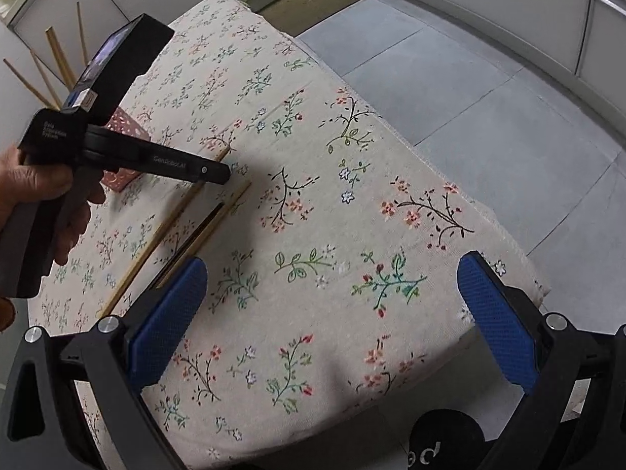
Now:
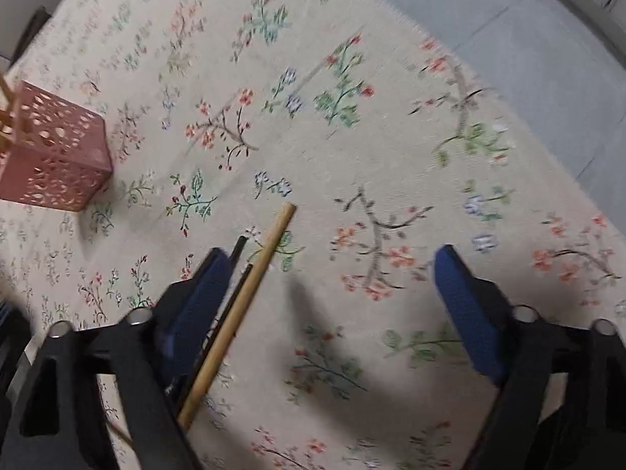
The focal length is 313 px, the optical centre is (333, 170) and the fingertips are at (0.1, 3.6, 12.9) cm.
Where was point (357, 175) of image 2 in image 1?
[283, 161]
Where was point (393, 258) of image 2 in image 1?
[291, 206]
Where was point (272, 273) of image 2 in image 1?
[226, 218]
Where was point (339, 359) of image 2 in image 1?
[247, 274]
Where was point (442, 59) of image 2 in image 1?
[347, 98]
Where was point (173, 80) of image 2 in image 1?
[200, 114]
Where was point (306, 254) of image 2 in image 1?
[245, 204]
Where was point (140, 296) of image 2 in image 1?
[141, 241]
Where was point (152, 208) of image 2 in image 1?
[168, 185]
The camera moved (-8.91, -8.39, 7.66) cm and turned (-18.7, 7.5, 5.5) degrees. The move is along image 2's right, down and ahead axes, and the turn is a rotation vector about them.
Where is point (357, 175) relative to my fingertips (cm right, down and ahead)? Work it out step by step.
Same point in image 1: (283, 161)
Lens distortion: small
Corrected for the turn = (283, 161) rotated by (18.7, -7.5, -5.5) degrees = (229, 60)
Shift in x = 229 - 357 = -128 px
Pixels from centre = 229 - 333 = -104 px
Depth = (focal length * move right - pixels from centre * move ahead) / shift = (313 * (-8.91) - (-104) * 7.66) / (-128) = (-2788.83 - (-796.64)) / (-128) = -1992.19 / (-128) = 15.6 cm
Right of the camera = (x - centre x) * depth / focal length = (357 - 333) * 15.6 / 313 = 1.2 cm
Down from the camera = (y - centre y) * depth / focal length = (175 - 170) * 15.6 / 313 = 0.2 cm
From the fingertips = (right, down, depth) - fingertips = (1.2, 0.2, 15.6) - (0.1, 3.6, 12.9) = (1.1, -3.4, 2.7) cm
Is that point where the fingertips would close? no
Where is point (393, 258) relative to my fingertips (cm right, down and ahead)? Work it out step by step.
Same point in image 1: (291, 206)
Lens distortion: small
Corrected for the turn = (291, 206) rotated by (18.7, -7.5, -5.5) degrees = (246, 108)
Shift in y = 108 - 258 = -150 px
Pixels from centre = 108 - 170 = -62 px
Depth = (focal length * move down - pixels from centre * move ahead) / shift = (313 * (-8.39) - (-62) * 7.66) / (-150) = (-2626.07 - (-474.92)) / (-150) = -2151.15 / (-150) = 14.3 cm
Right of the camera ~ 2.9 cm
Down from the camera ~ 4.2 cm
From the fingertips = (right, down, depth) - fingertips = (2.9, 4.2, 14.3) - (0.1, 3.6, 12.9) = (2.8, 0.6, 1.4) cm
Is that point where the fingertips would close? maybe
